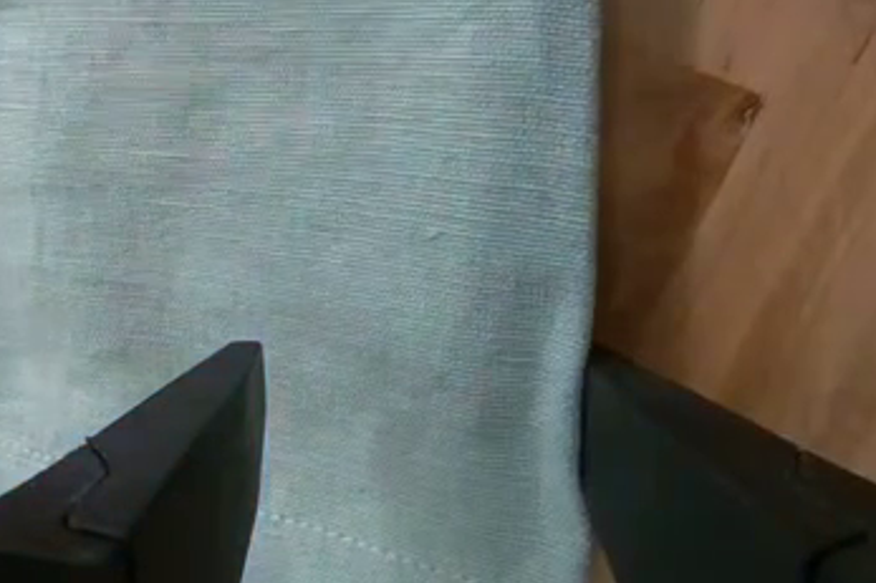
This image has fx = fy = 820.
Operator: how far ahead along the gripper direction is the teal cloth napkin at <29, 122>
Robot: 37 millimeters along the approach axis.
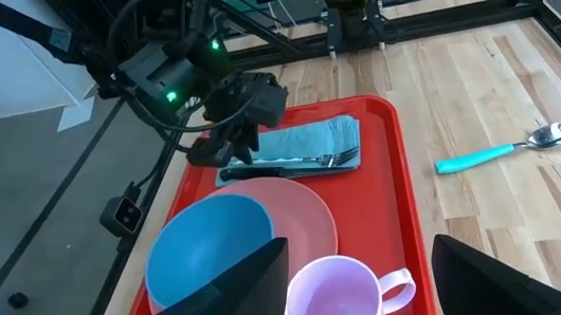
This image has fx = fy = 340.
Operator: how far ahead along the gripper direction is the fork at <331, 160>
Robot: 407 millimeters along the approach axis.
